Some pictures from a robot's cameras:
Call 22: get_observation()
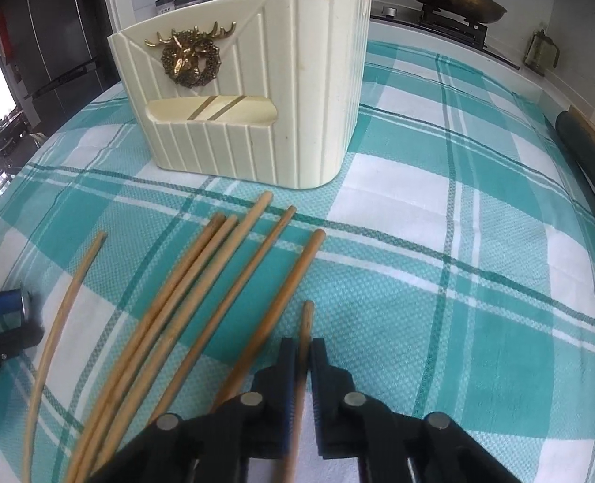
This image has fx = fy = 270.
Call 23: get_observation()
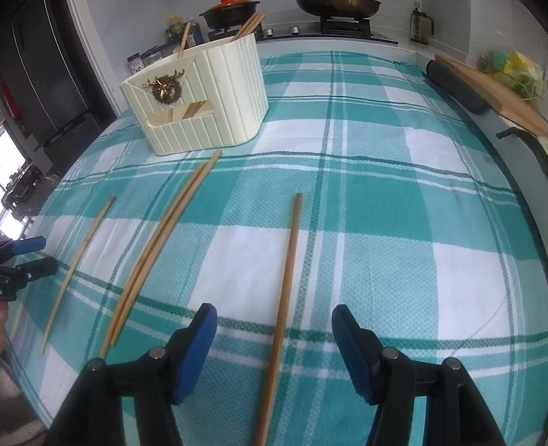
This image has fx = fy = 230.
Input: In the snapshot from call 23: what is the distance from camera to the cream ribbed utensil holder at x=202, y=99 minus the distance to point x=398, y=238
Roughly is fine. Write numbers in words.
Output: Fifty-six millimetres
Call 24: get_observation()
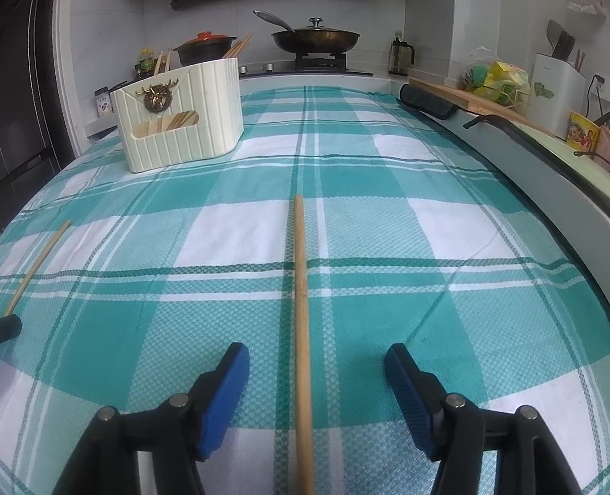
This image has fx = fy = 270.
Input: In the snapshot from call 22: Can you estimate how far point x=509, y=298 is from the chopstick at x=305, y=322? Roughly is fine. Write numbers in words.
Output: One hundred thirty millimetres
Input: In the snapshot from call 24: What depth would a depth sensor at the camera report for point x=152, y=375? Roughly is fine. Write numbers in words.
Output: One hundred six millimetres
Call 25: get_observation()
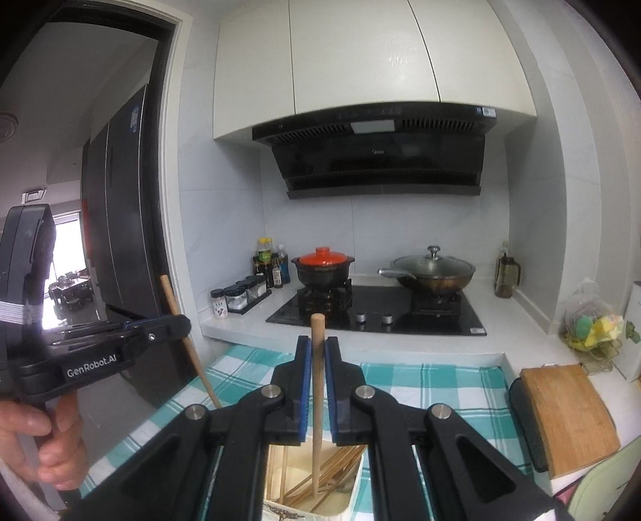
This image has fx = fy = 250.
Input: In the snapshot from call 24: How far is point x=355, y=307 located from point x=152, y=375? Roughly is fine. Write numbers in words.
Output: One hundred twelve millimetres
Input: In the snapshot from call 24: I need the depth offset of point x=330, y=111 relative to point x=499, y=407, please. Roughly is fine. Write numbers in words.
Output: Three hundred eighty-nine millimetres
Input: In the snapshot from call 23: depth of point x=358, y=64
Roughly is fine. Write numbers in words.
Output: Four hundred forty-six millimetres
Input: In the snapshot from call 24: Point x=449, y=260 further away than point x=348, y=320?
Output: Yes
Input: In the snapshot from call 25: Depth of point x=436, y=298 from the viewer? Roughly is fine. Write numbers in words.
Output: Seven hundred eighty-eight millimetres
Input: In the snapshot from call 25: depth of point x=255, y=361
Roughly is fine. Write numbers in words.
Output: Seven hundred four millimetres
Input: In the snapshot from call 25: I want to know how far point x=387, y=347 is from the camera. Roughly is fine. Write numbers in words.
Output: Six hundred forty-seven millimetres
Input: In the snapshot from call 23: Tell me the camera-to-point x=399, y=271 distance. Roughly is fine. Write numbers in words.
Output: One hundred forty millimetres
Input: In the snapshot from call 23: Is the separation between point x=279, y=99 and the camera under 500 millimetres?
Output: Yes
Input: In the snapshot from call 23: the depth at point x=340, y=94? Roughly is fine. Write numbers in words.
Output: Three hundred twenty-three millimetres
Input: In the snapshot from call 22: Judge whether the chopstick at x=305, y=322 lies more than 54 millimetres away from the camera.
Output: Yes
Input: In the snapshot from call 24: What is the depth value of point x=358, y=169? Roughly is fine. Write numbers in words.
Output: Two hundred sixty-five millimetres
